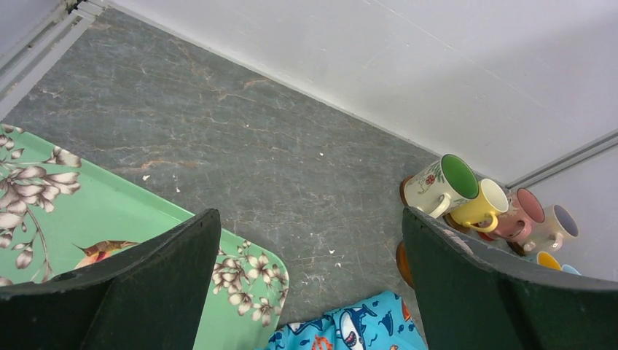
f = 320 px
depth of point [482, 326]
3.1 in
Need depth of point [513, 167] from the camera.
35.7 in
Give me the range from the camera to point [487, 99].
28.4 in
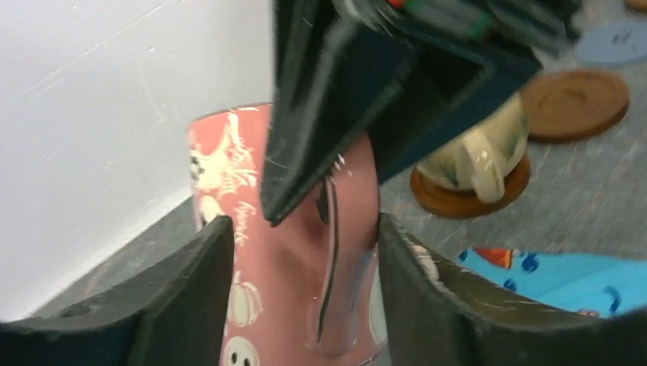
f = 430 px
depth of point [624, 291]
9.3 in
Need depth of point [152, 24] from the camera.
22.1 in
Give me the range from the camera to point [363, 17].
3.7 in
